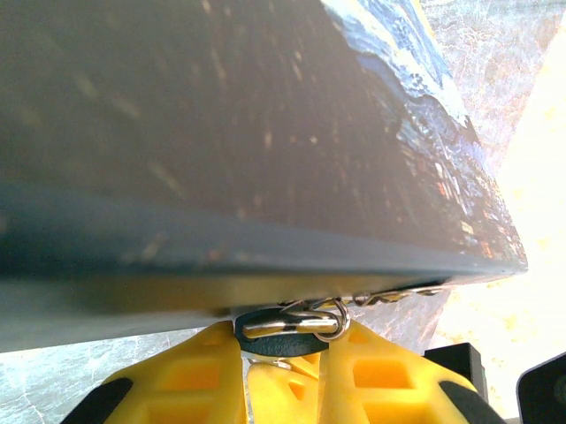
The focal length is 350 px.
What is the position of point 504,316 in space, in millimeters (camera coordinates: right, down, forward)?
(383, 176, 585)

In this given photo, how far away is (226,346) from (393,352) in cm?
3.6

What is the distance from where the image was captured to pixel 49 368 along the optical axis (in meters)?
0.155

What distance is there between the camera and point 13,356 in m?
0.143

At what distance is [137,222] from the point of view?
3.3cm

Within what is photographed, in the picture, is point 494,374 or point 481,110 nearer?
point 481,110

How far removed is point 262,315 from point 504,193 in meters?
0.674

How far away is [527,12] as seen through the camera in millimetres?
419

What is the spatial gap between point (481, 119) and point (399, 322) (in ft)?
0.901

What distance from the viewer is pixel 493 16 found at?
1.164 feet

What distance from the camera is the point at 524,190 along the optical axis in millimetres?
592

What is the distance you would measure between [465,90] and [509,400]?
20.22 inches

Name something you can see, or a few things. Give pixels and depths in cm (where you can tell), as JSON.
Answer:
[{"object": "hasp ring", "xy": [332, 311]}, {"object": "padlock", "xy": [276, 321], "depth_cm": 7.3}]

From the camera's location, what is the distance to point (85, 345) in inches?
6.41

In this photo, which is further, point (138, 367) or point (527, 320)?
point (527, 320)

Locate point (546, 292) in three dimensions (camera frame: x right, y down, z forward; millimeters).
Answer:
(430, 129, 554)

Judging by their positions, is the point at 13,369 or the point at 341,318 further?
the point at 13,369

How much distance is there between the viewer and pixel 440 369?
0.220ft
